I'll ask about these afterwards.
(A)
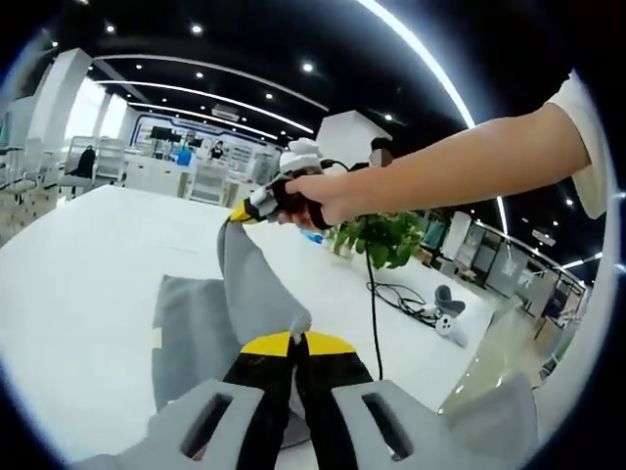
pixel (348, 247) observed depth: 91cm
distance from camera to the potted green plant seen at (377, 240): 75cm
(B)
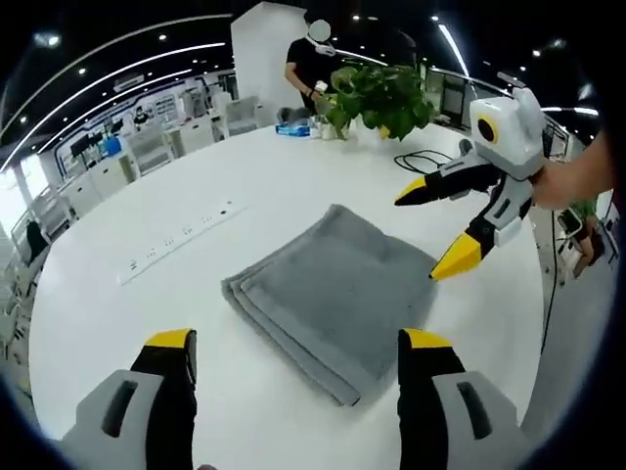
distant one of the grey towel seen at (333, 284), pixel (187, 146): pixel (187, 146)
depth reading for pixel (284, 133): 79cm
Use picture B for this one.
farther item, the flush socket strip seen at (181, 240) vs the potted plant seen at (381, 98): the potted plant
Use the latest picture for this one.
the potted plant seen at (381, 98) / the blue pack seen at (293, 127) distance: 39cm
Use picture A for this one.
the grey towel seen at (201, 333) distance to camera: 27cm
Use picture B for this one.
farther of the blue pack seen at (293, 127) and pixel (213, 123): pixel (213, 123)
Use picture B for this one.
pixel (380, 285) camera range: 19cm
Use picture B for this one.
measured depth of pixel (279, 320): 17cm
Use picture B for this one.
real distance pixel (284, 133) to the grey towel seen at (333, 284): 78cm
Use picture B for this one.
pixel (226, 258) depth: 28cm
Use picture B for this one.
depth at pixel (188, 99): 222cm
